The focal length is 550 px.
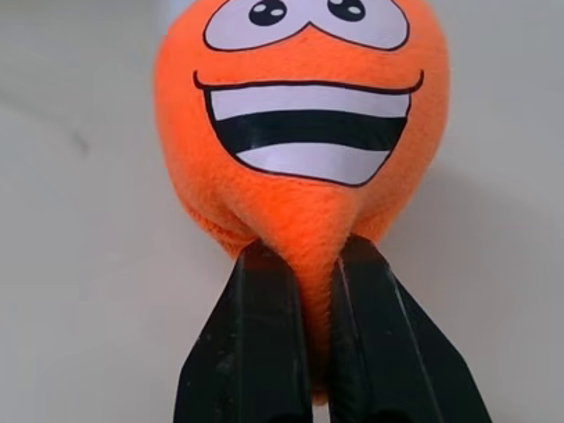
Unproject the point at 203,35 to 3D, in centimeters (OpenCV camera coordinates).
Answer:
(-1.6, -3.6, 10.9)

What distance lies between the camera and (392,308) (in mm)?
72

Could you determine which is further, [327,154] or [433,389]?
[327,154]

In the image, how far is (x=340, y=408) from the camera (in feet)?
0.23

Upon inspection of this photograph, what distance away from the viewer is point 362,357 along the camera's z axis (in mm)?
67

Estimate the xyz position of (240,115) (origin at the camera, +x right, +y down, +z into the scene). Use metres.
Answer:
(-0.007, -0.017, 0.095)

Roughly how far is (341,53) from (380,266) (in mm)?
41

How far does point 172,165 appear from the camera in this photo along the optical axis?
111 mm

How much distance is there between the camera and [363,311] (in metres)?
0.07

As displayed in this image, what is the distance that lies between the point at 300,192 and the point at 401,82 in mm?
32

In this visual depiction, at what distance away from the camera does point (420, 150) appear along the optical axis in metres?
0.11

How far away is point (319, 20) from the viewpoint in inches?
4.06

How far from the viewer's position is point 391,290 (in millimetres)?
75

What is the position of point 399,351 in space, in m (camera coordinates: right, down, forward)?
(0.014, 0.017, 0.068)

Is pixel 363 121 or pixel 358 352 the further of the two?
pixel 363 121

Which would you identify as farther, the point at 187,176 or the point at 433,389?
the point at 187,176

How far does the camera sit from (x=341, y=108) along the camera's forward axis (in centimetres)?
9.4

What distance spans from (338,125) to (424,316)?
0.04 metres

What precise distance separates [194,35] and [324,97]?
0.03 meters

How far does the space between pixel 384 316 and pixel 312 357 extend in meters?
0.01
